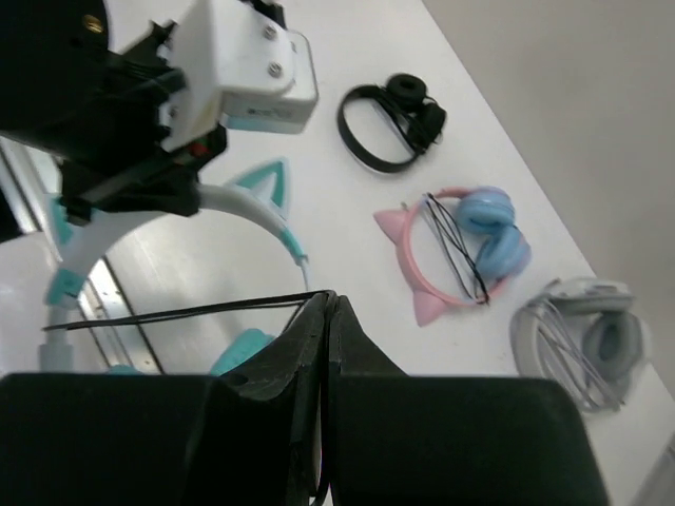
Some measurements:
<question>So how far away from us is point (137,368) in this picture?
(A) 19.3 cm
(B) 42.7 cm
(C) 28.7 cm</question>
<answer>(B)</answer>
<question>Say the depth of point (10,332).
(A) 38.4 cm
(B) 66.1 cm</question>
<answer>(A)</answer>
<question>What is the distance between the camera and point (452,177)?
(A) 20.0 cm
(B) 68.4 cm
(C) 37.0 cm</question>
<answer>(B)</answer>
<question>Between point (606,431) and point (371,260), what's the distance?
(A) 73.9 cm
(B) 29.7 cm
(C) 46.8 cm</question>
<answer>(C)</answer>
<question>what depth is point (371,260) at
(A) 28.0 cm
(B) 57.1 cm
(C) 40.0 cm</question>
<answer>(B)</answer>
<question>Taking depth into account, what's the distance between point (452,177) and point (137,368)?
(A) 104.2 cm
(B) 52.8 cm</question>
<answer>(B)</answer>
